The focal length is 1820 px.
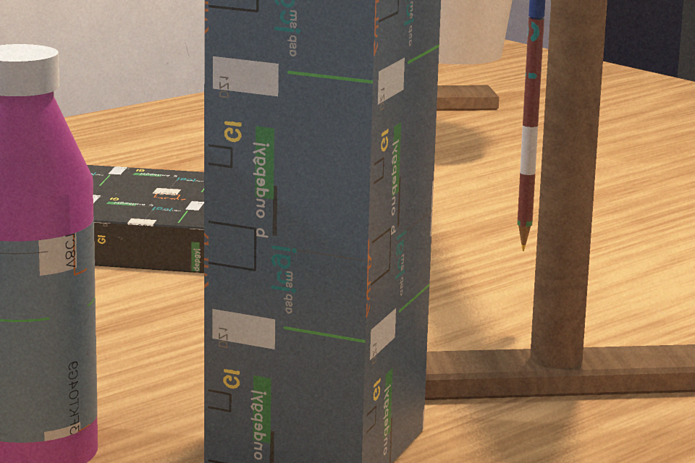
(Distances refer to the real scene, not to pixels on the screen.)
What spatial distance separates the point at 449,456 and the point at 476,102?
575mm

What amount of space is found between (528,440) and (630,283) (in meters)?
0.210

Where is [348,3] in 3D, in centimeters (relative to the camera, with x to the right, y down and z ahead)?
(0.0, -8.0, 63.5)

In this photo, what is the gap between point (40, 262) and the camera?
0.674 m

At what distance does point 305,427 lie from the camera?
0.690m

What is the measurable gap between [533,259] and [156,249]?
0.199 m

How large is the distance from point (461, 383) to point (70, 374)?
176mm

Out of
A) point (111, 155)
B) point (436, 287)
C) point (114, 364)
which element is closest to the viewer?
point (114, 364)

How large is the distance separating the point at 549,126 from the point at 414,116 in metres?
0.094

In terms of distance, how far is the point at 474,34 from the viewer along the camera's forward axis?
1.094 m

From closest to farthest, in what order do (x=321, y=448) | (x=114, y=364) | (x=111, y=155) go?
(x=321, y=448), (x=114, y=364), (x=111, y=155)

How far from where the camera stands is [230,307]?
27.08 inches

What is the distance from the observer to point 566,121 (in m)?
0.754

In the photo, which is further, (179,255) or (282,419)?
(179,255)

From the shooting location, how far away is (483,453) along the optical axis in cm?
73.1

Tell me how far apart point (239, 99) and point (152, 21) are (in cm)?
84.7

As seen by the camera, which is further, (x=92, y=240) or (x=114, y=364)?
(x=114, y=364)

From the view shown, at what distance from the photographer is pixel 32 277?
0.675 meters

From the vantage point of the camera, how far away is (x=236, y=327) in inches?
27.14

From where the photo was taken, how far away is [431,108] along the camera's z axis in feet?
2.307

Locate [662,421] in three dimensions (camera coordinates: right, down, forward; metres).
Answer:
(0.132, 0.080, 0.766)

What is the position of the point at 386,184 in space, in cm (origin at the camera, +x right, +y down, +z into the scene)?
(1.4, -1.7, 66.7)
